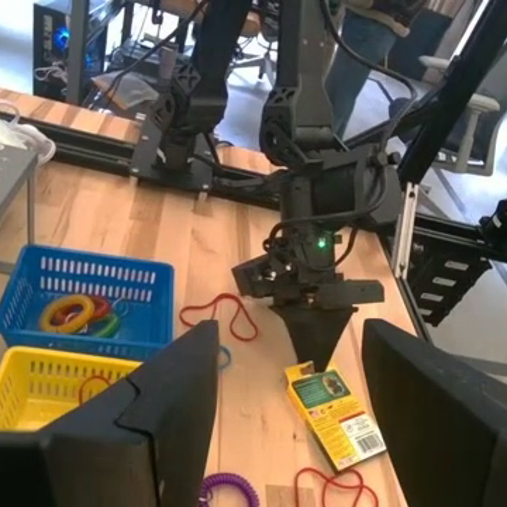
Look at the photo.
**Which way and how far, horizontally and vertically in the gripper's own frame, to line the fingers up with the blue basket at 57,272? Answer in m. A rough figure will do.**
0.22 m left, 0.12 m down

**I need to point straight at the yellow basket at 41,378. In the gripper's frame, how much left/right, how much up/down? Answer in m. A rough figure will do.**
0.19 m left, 0.17 m down

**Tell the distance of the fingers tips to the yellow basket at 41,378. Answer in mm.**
346 mm

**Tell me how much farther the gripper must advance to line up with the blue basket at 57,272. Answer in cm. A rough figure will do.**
35 cm

